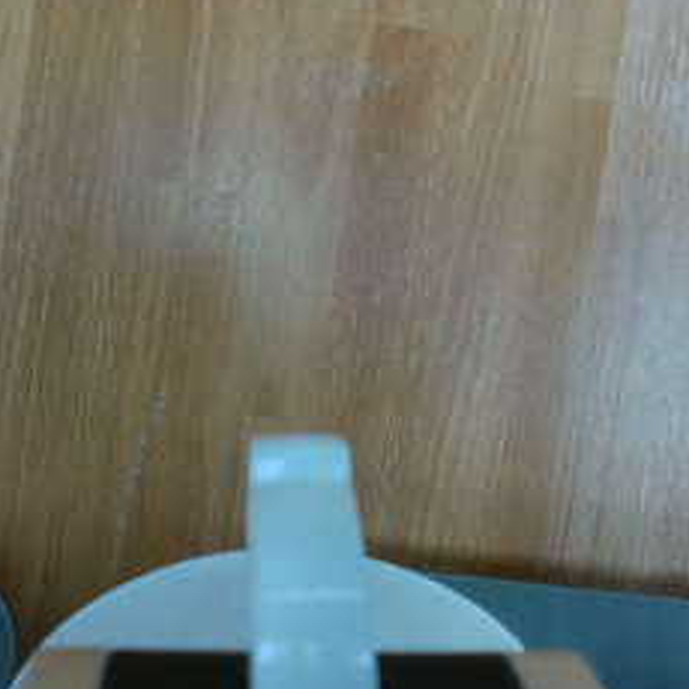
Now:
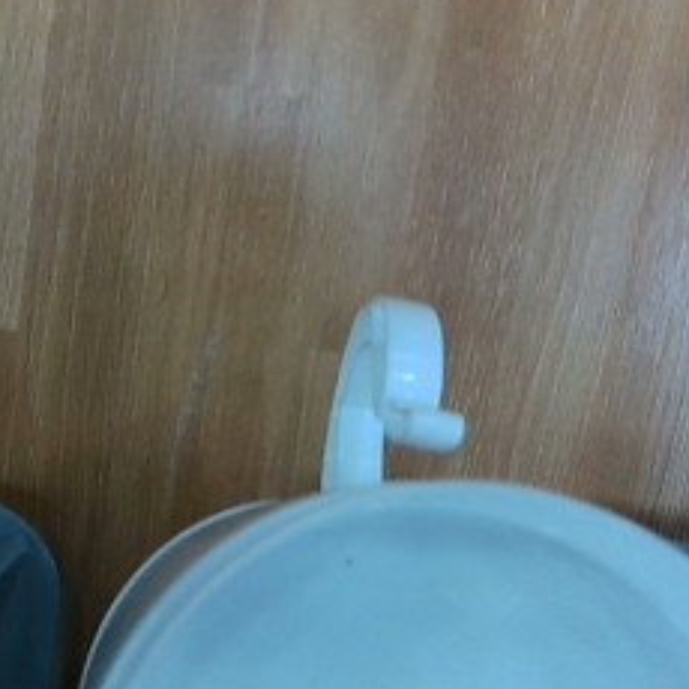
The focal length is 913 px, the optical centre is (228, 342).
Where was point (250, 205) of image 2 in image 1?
[191, 285]
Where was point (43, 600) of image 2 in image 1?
out of view
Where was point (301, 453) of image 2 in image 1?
[240, 510]
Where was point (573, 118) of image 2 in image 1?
[469, 212]
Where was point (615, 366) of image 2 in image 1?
[518, 428]
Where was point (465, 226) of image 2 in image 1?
[380, 304]
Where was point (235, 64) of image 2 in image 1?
[177, 165]
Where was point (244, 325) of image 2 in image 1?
[187, 391]
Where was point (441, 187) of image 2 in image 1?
[358, 270]
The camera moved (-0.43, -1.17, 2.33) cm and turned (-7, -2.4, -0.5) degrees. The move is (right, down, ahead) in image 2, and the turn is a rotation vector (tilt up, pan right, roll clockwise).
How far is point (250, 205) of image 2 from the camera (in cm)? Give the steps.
In image 1: (191, 285)
Lens distortion: small
With the camera's turn undone = (191, 285) rotated by (7, 2.4, 0.5) degrees = (230, 172)
Shift in y = 172 - 205 = -33 px
Pixels from centre = 172 - 342 = -170 px
Depth = (focal length · move down - pixels from centre · move ahead) / shift = (913 · (-1.17) - (-170) · 2.33) / (-33) = (-1068.21 - (-396.1)) / (-33) = -672.11 / (-33) = 20.4 cm
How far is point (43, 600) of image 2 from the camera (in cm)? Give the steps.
In image 1: out of view, so can't triangulate
Estimated depth ≈ 19.4 cm
